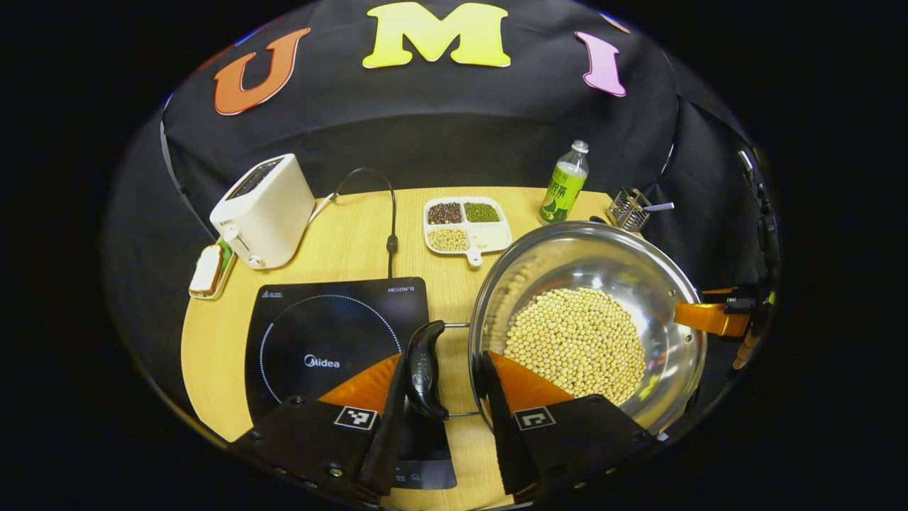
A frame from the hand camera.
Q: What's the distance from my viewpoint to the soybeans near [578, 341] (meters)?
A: ~0.194 m
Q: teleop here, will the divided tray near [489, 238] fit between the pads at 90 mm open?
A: no
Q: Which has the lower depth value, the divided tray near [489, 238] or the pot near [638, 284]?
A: the pot
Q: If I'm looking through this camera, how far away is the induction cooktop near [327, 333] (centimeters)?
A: ~21.7 cm
